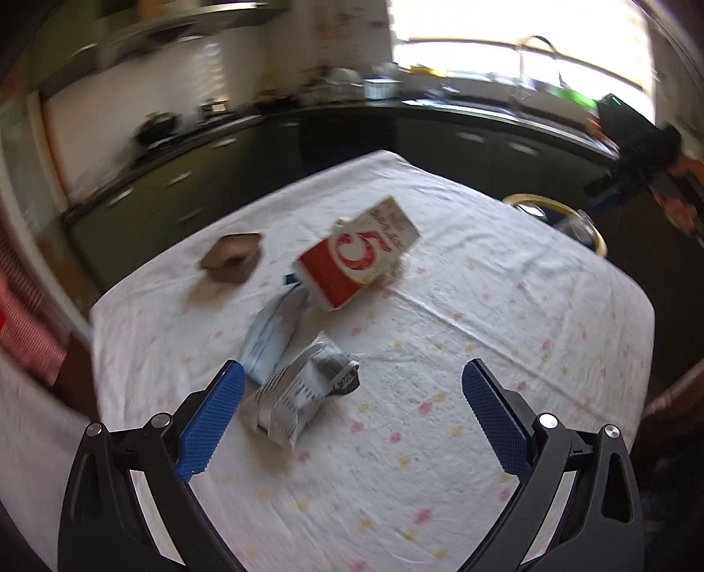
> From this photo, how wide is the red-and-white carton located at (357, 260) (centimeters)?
Approximately 5.6 cm.
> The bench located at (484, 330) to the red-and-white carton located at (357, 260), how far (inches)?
About 4.9 in.
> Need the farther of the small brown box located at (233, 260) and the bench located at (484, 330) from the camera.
The small brown box is the farther one.
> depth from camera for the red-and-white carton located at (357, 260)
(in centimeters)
Looks like 22.2 cm.
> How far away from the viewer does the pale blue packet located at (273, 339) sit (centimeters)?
20.1 cm or so.
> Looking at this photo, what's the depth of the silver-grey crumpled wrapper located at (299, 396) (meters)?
I'd estimate 0.158 m.
